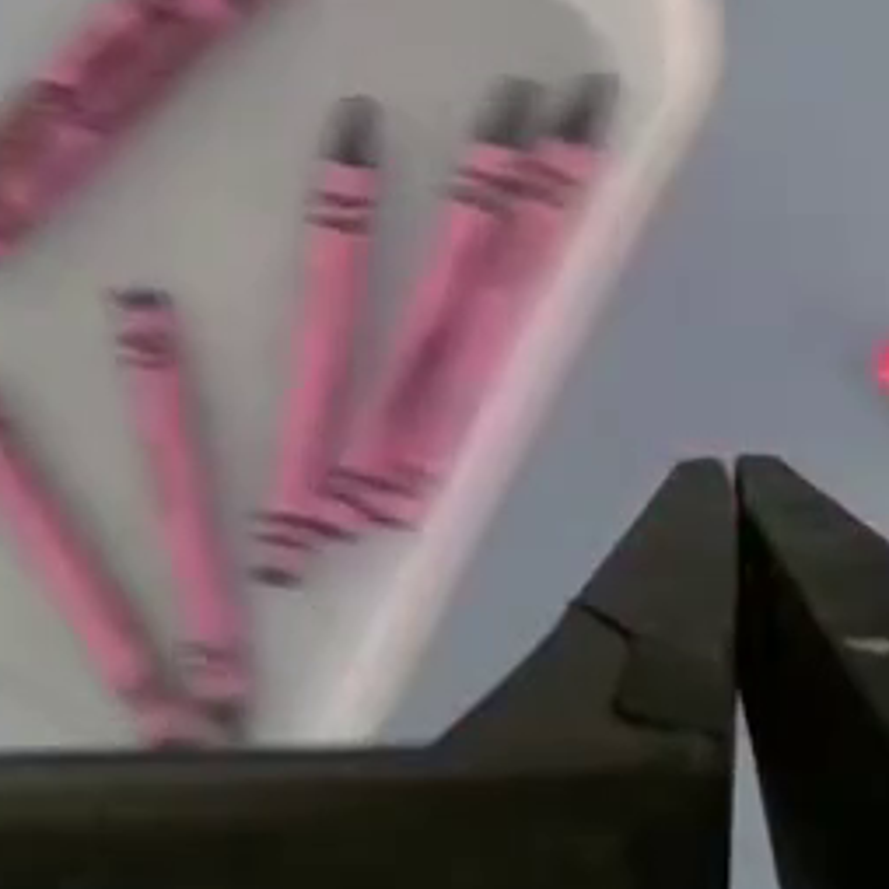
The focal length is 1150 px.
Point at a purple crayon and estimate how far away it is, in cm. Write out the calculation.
Position in the image: (295, 516)
Edges: (292, 581), (349, 98)
Apparent size = √((349 − 292)² + (581 − 98)²) = 486 px
True size ≈ 9.1 cm
Distance from the camera = focal length × true size ÷ apparent size = 1150 × 9.1 ÷ 486 = 21.5 cm
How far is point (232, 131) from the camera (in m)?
0.206
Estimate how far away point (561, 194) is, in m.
0.209
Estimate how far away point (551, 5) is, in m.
0.206
